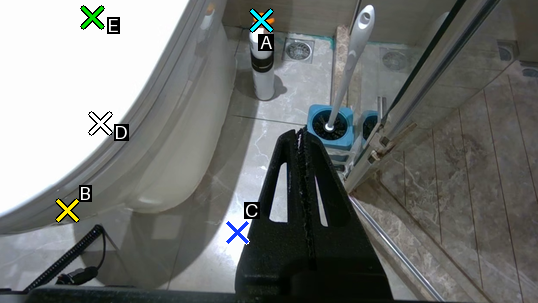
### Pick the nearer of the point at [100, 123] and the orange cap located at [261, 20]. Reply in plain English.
The point at [100, 123] is the nearer one.

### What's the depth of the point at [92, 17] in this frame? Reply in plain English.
Approximately 38.2 centimetres.

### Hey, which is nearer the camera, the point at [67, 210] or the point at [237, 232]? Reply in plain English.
Looks like the point at [67, 210].

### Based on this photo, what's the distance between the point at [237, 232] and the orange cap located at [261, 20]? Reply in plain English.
I'd say 49.2 centimetres.

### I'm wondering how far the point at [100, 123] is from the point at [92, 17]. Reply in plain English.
About 17.7 centimetres apart.

